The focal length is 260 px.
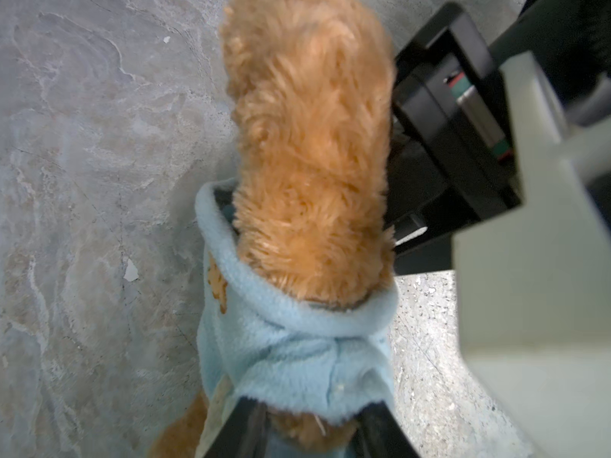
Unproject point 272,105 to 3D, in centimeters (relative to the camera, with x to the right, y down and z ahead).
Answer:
(-0.9, -3.2, 7.4)

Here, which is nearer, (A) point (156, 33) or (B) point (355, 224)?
(B) point (355, 224)

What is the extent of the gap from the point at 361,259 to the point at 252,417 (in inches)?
2.11

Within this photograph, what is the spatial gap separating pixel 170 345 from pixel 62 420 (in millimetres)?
116

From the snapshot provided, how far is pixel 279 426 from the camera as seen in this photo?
7.1 centimetres

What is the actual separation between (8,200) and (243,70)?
0.365 metres

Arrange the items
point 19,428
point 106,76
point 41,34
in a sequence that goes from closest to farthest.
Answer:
point 19,428, point 106,76, point 41,34

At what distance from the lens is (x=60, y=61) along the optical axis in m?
0.311

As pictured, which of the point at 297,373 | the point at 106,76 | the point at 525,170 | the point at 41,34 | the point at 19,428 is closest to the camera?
the point at 525,170

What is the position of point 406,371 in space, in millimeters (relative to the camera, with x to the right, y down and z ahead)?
(84, 112, 211)

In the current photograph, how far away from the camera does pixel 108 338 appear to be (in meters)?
0.242

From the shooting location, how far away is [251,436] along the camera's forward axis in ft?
0.206

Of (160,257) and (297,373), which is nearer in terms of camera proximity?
(297,373)

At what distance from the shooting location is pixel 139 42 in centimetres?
30.4

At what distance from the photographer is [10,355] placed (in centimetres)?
24.9

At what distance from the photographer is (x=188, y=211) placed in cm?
25.8

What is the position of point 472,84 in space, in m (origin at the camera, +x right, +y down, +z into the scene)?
(0.053, -0.043, 0.082)

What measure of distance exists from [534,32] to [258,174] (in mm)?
103

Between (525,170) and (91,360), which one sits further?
(91,360)

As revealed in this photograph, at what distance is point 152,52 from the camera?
11.82 inches

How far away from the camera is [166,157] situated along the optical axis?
10.73 inches

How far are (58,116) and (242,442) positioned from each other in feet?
1.284

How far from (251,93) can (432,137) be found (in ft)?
0.191
